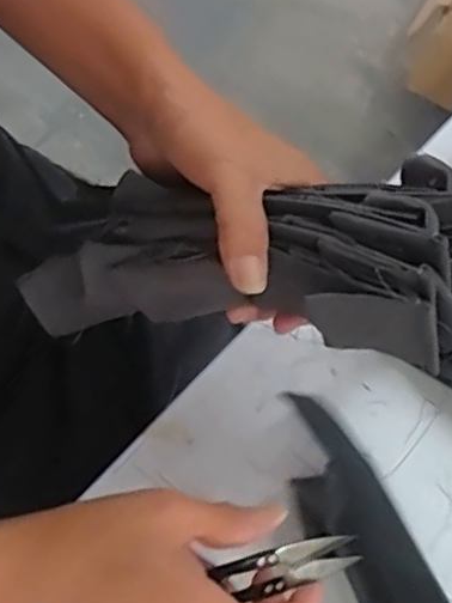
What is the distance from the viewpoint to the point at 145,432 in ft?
1.409

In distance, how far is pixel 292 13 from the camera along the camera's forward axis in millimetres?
1786

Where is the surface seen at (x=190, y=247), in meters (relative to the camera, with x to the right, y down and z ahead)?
(-0.015, -0.023, 0.309)

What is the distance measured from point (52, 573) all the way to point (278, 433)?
0.163 metres

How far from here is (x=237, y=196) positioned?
0.944ft

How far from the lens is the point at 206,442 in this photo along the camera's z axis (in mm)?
425

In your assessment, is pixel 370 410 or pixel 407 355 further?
pixel 370 410

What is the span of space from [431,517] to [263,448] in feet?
0.342

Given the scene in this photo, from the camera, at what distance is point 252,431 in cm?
42.4

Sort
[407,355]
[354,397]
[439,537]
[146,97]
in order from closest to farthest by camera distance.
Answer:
[407,355] < [146,97] < [439,537] < [354,397]

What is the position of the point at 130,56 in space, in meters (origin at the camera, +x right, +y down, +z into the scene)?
(-0.042, -0.109, 0.329)

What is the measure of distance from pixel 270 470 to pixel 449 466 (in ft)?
0.345

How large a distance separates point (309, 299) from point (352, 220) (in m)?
0.036

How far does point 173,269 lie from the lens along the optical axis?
308 mm

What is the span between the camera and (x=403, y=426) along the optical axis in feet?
1.378

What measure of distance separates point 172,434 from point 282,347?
0.277 feet

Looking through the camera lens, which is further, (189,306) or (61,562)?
(189,306)

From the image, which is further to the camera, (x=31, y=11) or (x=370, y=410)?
(x=370, y=410)

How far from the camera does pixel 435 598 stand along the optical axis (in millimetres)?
354

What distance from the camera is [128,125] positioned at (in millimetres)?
342

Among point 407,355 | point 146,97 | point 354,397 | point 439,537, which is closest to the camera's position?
point 407,355

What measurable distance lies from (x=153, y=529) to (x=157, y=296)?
100 mm

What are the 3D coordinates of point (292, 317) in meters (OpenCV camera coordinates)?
(0.031, 0.008, 0.328)
